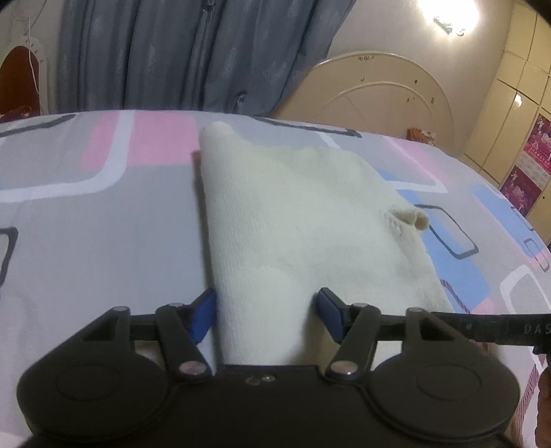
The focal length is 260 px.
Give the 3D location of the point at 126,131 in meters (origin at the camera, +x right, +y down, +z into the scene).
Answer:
(-0.192, -0.136, 0.286)

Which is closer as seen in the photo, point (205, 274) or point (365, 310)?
point (365, 310)

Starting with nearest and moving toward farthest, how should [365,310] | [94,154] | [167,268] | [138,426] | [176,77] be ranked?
[138,426] → [365,310] → [167,268] → [94,154] → [176,77]

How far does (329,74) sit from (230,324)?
1.45 meters

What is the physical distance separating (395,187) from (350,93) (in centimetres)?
123.6

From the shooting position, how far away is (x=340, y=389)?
0.170 feet

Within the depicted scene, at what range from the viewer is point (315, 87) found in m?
1.22

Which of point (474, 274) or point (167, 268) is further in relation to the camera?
point (474, 274)

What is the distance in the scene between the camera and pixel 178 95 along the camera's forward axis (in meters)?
1.04

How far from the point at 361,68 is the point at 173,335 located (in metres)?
1.60

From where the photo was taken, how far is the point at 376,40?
1.10 meters

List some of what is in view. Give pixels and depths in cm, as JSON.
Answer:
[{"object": "cream arched headboard", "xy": [382, 86], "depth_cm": 131.0}, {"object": "patterned bedsheet", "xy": [86, 224], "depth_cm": 16.4}, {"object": "cream knitted garment", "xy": [293, 220], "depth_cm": 18.0}]

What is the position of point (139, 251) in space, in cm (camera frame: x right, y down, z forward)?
(-9.1, 1.3, 16.4)

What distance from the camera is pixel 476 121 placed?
5.713 feet

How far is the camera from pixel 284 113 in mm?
1274

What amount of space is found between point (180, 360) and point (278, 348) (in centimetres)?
7.0

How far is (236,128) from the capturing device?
14.35 inches

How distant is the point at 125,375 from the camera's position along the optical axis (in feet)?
0.16
